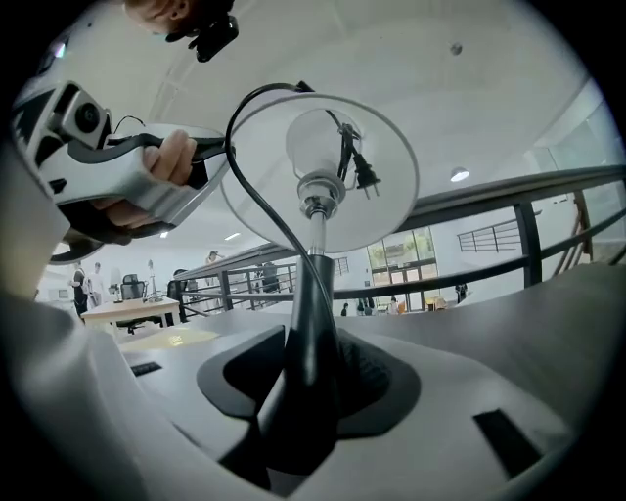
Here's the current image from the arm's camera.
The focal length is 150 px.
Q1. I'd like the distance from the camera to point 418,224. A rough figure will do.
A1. Approx. 0.3 metres.

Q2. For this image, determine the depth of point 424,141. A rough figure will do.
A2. Approx. 2.5 metres.

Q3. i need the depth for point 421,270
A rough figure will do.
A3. Approx. 5.4 metres.

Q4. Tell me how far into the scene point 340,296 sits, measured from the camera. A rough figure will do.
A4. Approx. 0.4 metres.

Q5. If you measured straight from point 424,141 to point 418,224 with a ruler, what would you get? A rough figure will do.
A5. Approx. 4.1 metres.

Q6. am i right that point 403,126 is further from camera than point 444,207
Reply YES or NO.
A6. YES.

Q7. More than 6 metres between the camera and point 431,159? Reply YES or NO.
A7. NO.

